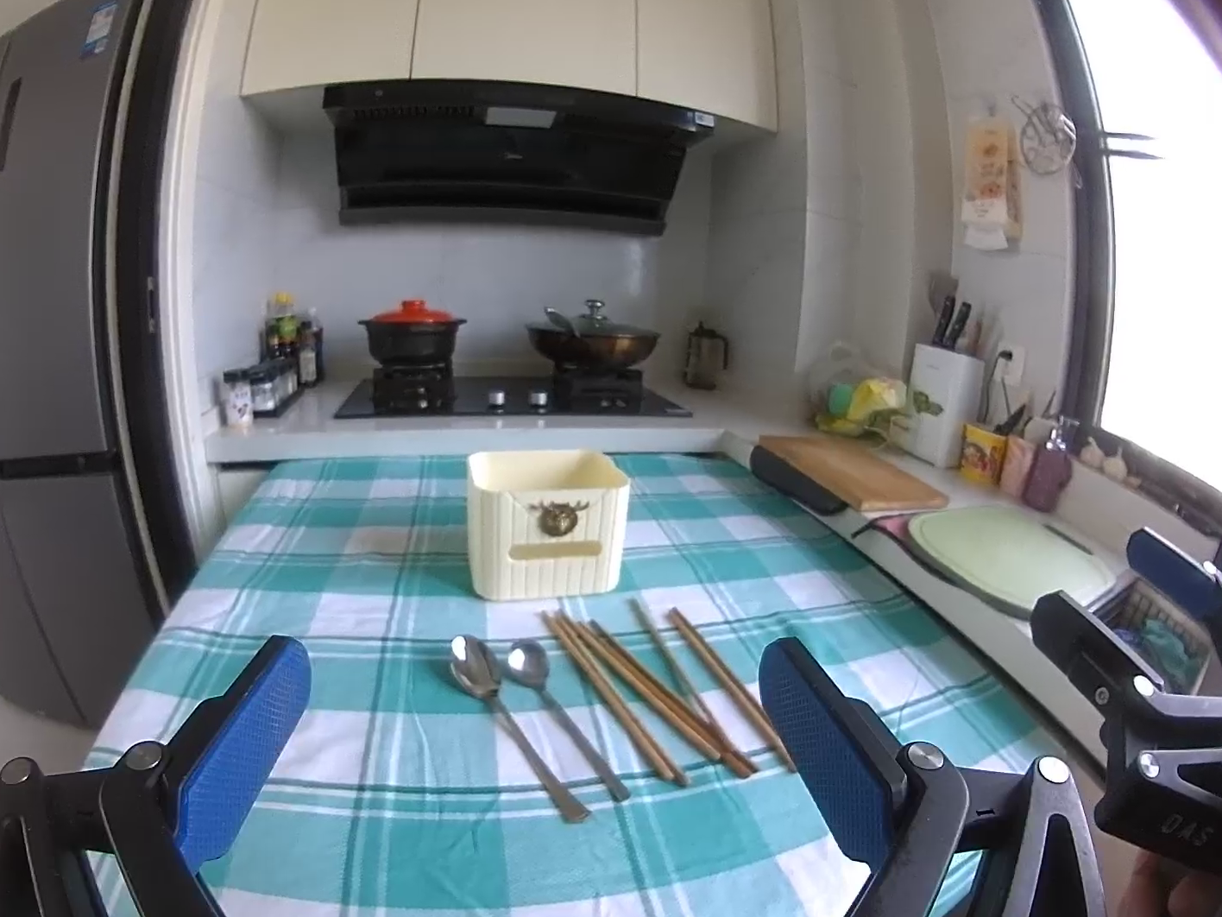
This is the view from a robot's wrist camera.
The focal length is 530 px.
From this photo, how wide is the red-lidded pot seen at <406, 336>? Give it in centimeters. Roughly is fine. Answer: Around 20 centimeters across.
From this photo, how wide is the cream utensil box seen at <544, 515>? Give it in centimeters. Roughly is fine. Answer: Around 16 centimeters across.
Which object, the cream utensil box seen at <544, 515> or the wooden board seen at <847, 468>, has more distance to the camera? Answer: Looks like the wooden board.
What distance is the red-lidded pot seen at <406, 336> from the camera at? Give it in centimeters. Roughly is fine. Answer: Approximately 108 centimeters.
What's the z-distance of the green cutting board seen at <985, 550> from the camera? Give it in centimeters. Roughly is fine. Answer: 50 centimeters.
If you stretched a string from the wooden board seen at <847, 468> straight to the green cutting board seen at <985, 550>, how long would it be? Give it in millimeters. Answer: About 298 millimeters apart.
